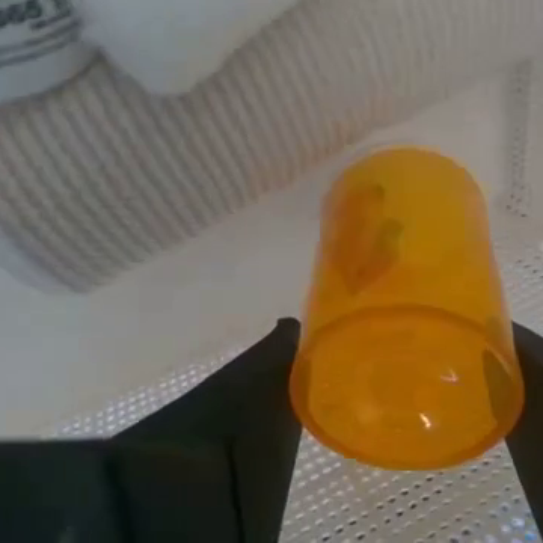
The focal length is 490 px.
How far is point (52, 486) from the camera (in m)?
0.034
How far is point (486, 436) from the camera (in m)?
0.084
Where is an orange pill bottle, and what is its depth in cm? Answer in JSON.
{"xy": [404, 308], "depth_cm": 7.7}
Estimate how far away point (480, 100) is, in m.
0.166
